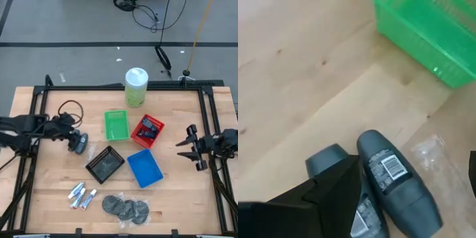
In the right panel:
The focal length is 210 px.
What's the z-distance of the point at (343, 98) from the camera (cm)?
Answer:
25.8 cm
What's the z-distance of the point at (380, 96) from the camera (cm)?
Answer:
25.9 cm
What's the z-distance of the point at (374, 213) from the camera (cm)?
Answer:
20.3 cm
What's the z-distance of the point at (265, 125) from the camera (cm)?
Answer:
24.9 cm
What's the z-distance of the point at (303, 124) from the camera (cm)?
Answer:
24.9 cm
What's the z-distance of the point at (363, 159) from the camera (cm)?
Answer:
22.3 cm
